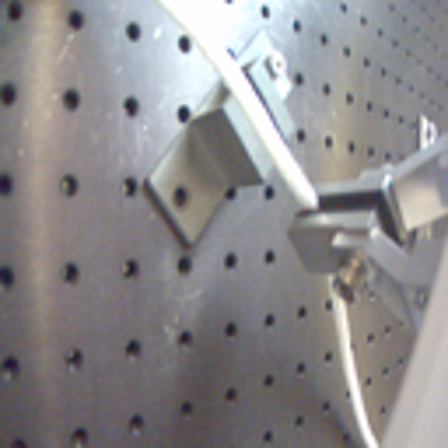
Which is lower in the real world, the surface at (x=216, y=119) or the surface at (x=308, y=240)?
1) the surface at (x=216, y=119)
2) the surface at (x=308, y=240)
1
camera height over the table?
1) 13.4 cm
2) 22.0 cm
1
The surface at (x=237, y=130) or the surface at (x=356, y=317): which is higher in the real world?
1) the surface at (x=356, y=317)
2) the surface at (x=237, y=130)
2
